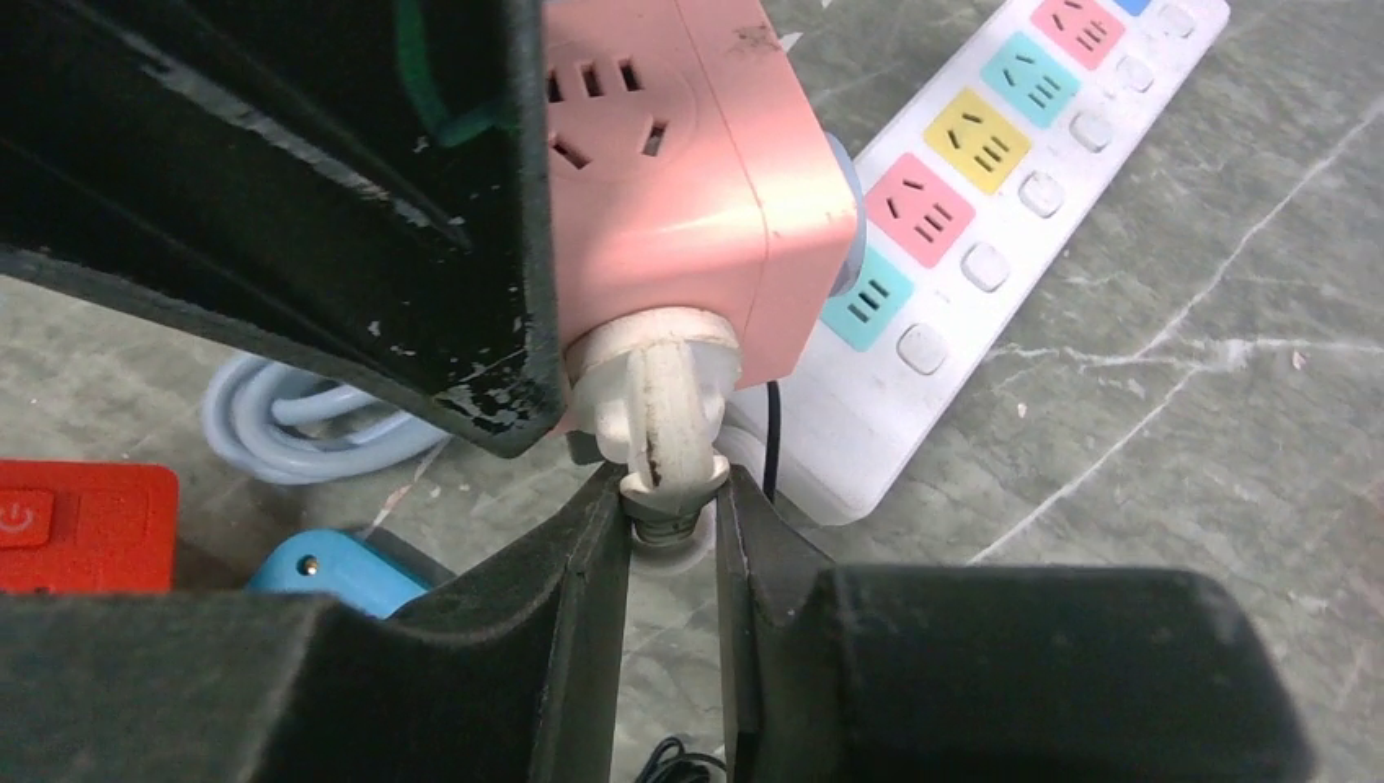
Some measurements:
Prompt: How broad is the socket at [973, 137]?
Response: 3.4 centimeters.

